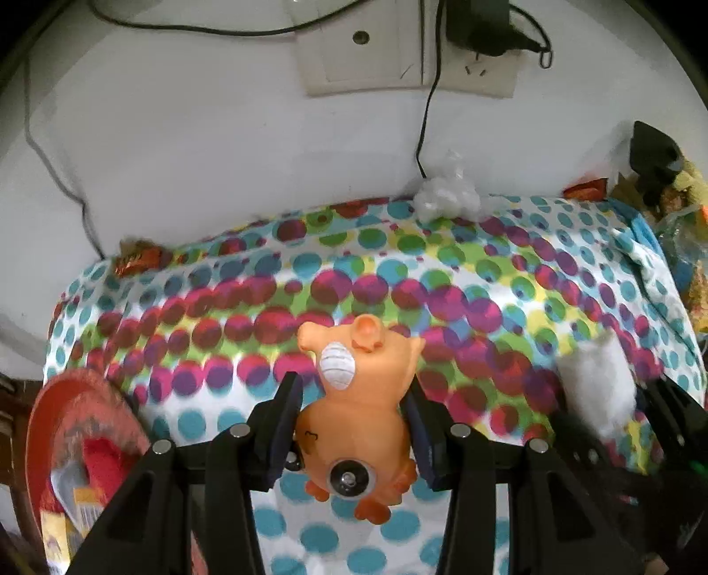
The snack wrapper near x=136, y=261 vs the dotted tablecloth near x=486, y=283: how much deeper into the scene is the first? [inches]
1.3 in
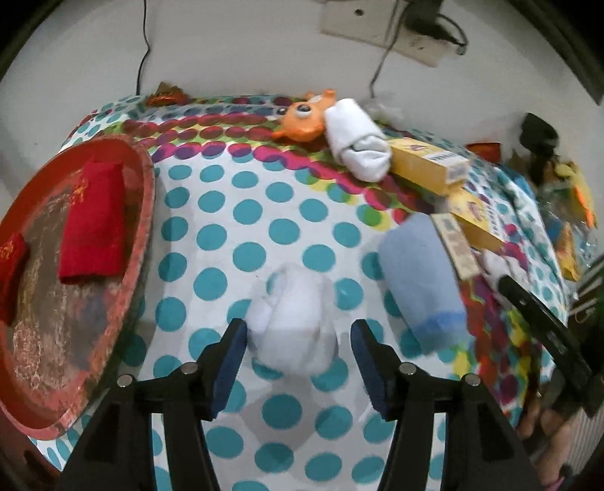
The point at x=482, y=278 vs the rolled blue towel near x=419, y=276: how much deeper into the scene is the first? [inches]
2.0 in
